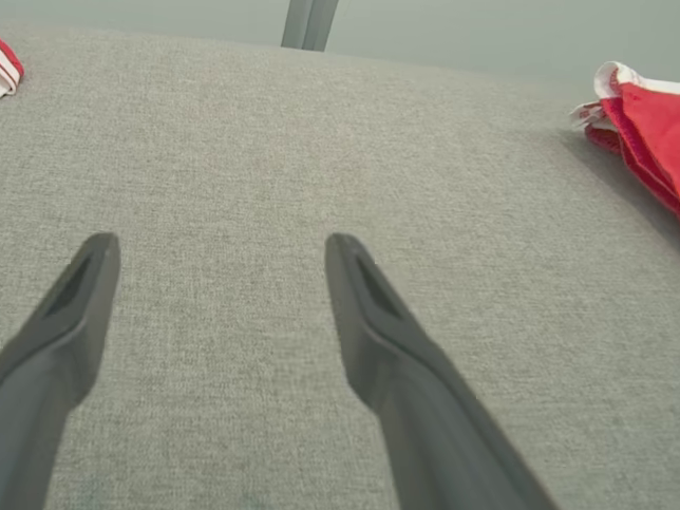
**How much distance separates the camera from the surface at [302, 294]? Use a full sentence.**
From the viewpoint of this photo, the surface at [302, 294] is 21.3 centimeters away.

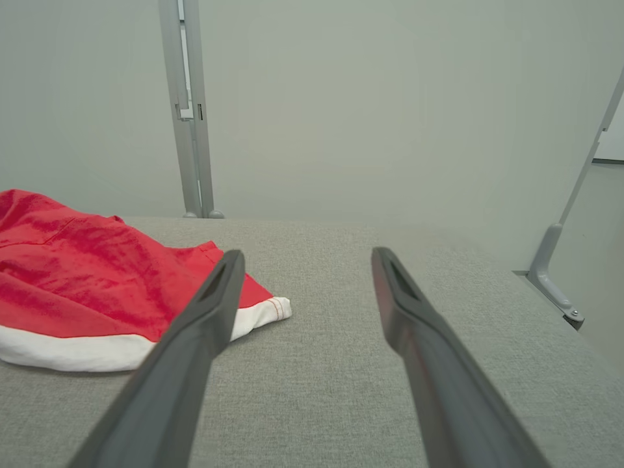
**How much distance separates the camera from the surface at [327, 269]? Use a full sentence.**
From the viewpoint of this photo, the surface at [327, 269] is 38.4 centimeters away.

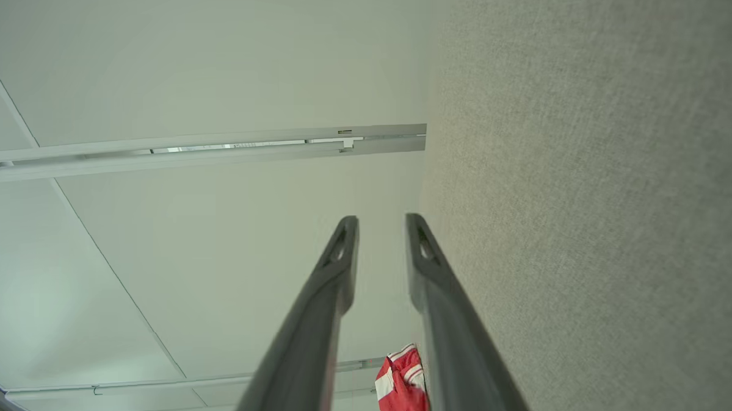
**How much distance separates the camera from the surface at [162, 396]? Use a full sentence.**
From the viewpoint of this photo, the surface at [162, 396] is 120.8 centimeters away.

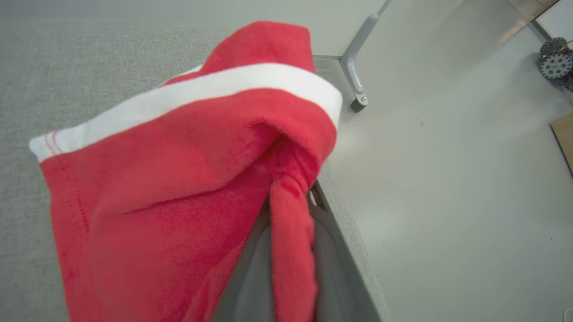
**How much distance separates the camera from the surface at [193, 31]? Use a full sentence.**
From the viewpoint of this photo, the surface at [193, 31] is 22.8 centimeters away.

